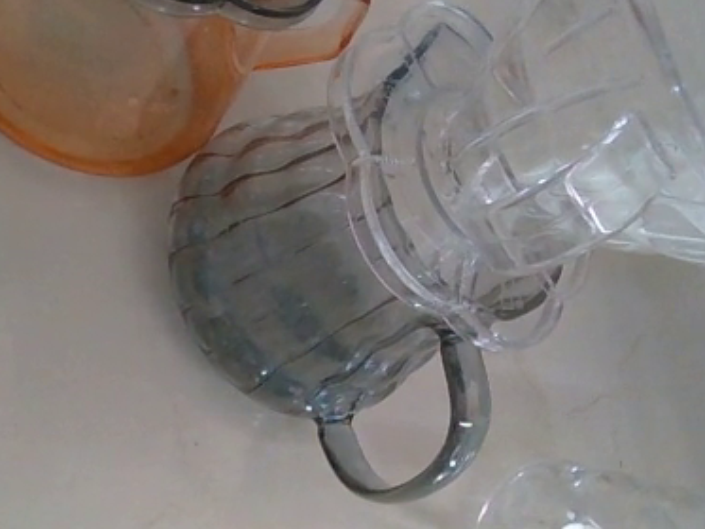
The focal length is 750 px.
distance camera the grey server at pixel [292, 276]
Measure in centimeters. around 20.6 centimeters
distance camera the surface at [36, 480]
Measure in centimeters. around 20.1 centimeters
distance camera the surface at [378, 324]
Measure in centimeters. around 20.6 centimeters
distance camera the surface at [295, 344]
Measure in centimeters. around 21.7 centimeters
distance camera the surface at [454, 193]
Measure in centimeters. around 17.9 centimeters
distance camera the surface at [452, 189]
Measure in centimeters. around 17.9 centimeters
